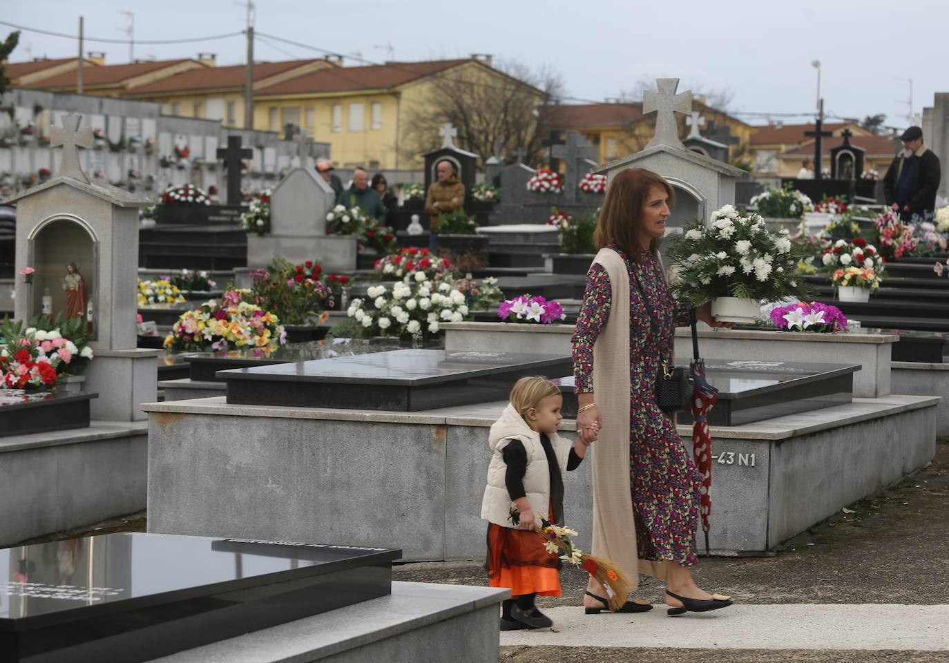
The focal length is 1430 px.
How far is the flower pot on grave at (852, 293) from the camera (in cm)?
1407.0
